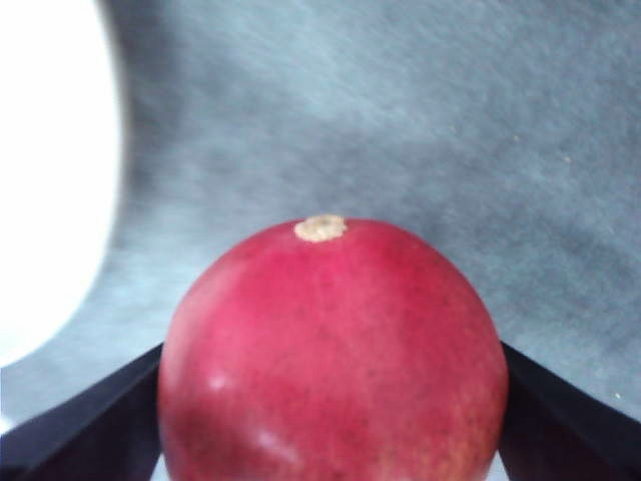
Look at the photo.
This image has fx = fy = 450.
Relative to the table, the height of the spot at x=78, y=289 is 0.018 m.
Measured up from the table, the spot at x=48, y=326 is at 0.020 m.
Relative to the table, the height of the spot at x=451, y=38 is 0.000 m.
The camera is 0.145 m above the table.
